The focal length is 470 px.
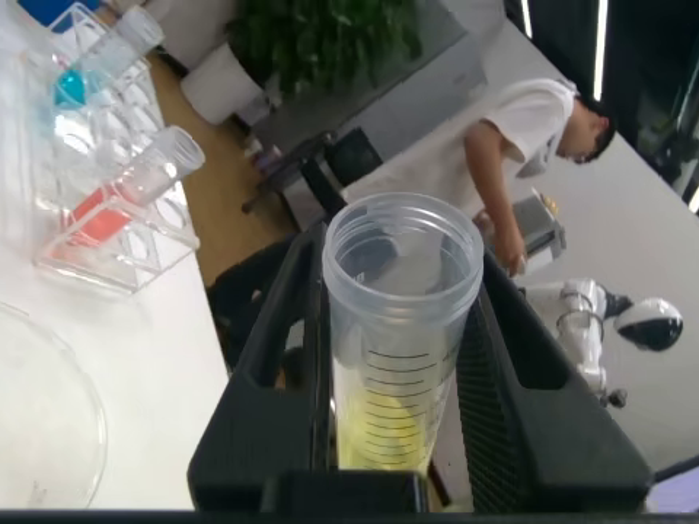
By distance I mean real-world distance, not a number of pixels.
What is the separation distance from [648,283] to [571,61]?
3.379 m

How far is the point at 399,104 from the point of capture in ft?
11.016

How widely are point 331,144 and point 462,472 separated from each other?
2.232m

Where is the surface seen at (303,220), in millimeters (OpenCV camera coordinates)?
(-327, -296, 3399)

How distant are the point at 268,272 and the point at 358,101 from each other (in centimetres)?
203.2

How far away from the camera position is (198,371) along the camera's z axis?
393mm

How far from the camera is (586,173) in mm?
3153

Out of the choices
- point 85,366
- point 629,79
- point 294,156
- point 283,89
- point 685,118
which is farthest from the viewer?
point 629,79

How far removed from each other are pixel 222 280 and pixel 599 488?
67.47 inches

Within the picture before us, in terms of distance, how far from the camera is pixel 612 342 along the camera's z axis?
8.944 ft

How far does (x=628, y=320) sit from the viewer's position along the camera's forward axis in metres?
1.702

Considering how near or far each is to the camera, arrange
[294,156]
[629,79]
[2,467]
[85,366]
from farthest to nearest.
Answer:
[629,79] → [294,156] → [85,366] → [2,467]

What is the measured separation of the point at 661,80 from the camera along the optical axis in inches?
177.47

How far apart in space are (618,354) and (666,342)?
1.157 meters

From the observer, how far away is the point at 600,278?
2892 mm

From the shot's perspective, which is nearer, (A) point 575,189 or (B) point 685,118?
(A) point 575,189

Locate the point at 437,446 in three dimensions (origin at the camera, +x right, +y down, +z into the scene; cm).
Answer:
(57.6, 120.3, 306.0)

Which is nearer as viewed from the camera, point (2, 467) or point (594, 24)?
point (2, 467)

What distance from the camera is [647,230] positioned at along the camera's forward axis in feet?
9.574

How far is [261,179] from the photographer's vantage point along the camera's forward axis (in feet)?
11.013

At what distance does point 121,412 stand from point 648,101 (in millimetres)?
5729

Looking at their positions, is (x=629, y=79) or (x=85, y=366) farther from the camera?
(x=629, y=79)

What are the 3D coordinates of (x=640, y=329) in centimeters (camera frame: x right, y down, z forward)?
(104.3, 24.3, 167.4)
